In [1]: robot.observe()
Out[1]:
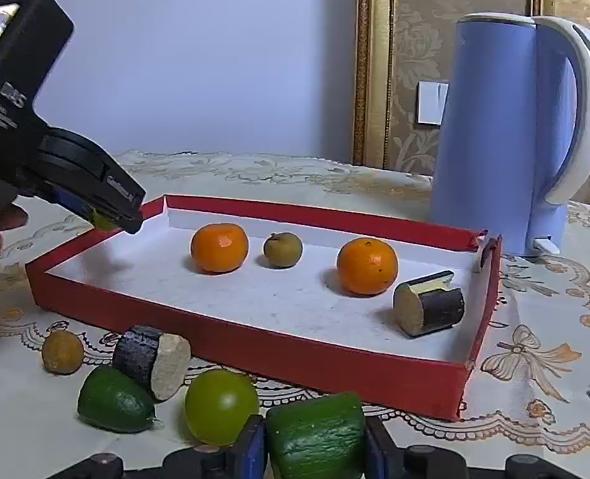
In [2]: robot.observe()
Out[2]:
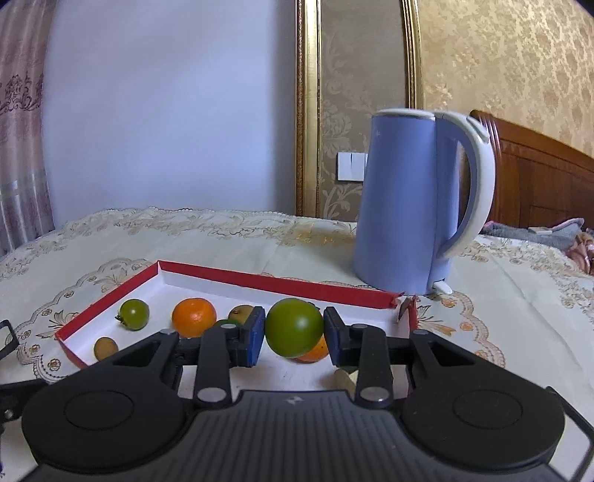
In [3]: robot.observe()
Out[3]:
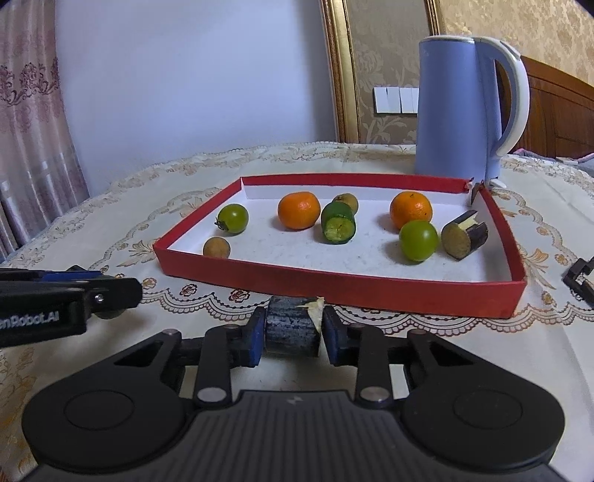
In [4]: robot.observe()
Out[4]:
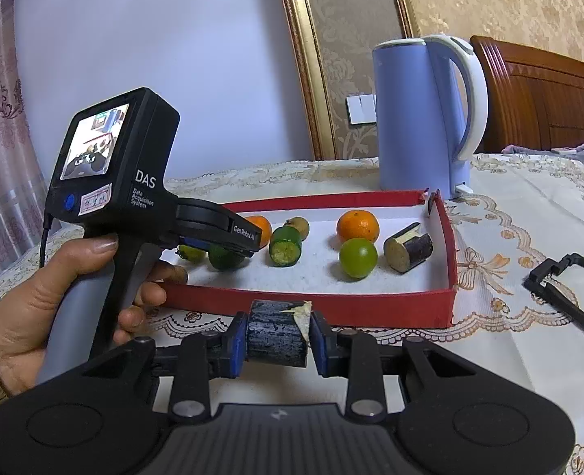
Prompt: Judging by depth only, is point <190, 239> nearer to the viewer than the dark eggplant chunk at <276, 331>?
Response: no

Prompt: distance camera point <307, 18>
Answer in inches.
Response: 29.9 inches

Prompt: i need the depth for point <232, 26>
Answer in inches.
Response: 33.8 inches

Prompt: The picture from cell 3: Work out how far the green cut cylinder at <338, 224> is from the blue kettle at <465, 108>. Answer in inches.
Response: 10.3 inches

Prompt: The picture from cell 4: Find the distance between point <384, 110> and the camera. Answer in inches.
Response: 15.8 inches

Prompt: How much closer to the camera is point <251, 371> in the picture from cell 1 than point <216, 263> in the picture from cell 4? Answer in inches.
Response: 2.5 inches

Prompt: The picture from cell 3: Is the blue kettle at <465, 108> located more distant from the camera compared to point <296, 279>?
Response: yes

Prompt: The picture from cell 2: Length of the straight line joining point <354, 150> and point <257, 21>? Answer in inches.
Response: 23.9 inches

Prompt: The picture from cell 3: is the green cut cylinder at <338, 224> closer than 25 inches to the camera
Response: yes

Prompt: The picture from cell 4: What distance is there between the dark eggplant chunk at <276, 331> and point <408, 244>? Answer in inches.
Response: 6.6 inches

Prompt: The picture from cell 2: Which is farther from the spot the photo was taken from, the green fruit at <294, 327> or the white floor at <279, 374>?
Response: the white floor

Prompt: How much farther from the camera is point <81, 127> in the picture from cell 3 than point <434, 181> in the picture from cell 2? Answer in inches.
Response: 26.2 inches

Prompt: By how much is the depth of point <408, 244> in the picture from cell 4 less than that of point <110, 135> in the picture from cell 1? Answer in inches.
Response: 35.7 inches

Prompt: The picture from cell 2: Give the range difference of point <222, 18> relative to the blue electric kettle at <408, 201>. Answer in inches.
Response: 16.8 inches

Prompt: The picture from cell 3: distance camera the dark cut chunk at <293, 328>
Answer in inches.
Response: 4.9 inches

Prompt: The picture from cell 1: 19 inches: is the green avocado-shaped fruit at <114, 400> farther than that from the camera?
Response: no

